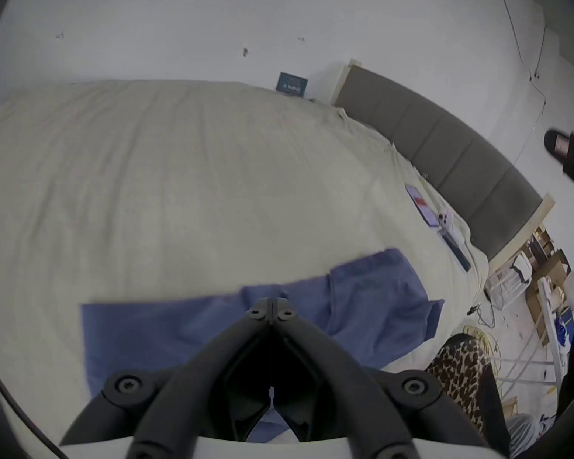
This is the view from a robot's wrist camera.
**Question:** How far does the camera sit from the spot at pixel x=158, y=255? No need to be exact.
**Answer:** About 8 inches

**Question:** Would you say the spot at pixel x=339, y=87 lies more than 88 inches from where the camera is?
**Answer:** No

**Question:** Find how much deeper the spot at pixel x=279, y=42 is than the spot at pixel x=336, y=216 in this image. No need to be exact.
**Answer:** About 15 inches

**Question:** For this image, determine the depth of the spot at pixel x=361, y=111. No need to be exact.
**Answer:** About 36 inches

